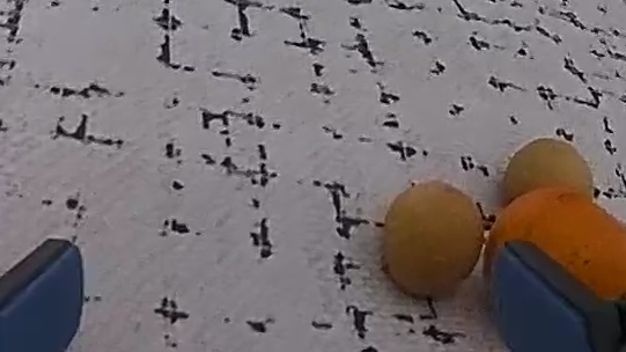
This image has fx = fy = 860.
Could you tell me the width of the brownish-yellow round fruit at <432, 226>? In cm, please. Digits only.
2.4
